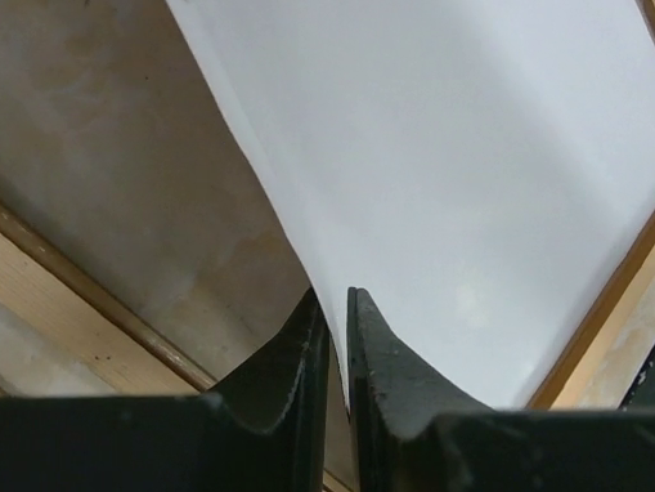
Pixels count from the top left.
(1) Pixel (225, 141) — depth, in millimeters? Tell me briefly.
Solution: The z-distance from the camera to pixel (225, 141) is 199 millimeters.
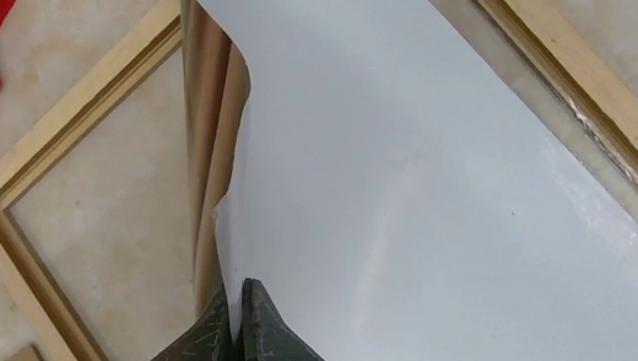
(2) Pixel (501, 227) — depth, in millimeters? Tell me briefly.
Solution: The z-distance from the camera to pixel (501, 227) is 277 millimeters.
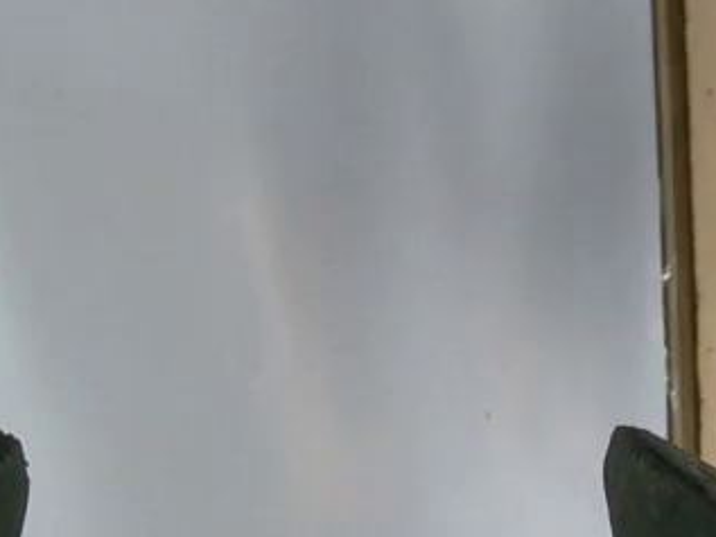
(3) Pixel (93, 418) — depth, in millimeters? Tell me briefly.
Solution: The z-distance from the camera to pixel (93, 418) is 282 millimeters.
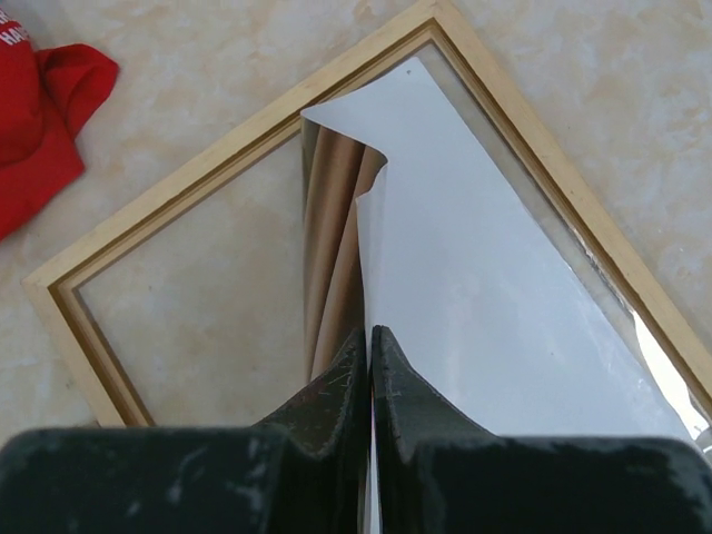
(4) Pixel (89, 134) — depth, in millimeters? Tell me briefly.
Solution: The z-distance from the camera to pixel (89, 134) is 351 millimeters.
